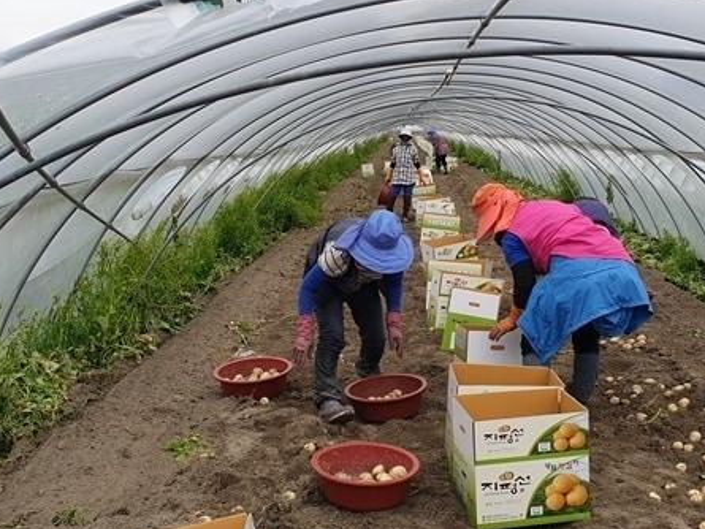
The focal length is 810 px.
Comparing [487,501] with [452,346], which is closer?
[487,501]

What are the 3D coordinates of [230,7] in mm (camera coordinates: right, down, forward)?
(-561, -1188, 3766)

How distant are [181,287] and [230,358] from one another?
1.74m

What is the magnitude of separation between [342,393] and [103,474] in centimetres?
160

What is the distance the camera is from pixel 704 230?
10.0 m

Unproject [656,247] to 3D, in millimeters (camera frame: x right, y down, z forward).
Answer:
(4287, -235, 11369)

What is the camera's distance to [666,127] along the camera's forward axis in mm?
9405

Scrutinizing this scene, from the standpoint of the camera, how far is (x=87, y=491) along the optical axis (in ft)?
15.1

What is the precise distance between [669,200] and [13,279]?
8.50m

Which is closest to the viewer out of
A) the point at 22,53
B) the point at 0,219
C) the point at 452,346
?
the point at 22,53

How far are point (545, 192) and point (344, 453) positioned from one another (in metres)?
15.5

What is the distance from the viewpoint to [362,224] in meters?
4.85

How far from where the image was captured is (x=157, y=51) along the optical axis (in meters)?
4.16

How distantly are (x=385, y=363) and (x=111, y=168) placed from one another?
265 centimetres

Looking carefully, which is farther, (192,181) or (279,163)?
(279,163)

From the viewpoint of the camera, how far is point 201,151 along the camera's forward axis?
29.9ft

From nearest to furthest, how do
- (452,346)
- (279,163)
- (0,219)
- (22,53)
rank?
(22,53), (0,219), (452,346), (279,163)

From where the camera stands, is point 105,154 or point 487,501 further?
point 105,154

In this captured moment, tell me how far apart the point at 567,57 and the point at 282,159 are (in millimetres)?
8119

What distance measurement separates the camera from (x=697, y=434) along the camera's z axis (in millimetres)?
5029

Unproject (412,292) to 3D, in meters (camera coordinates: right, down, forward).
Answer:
(0.68, 0.31, 9.19)

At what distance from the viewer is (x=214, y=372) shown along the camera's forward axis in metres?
6.03

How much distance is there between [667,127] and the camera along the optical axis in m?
9.37
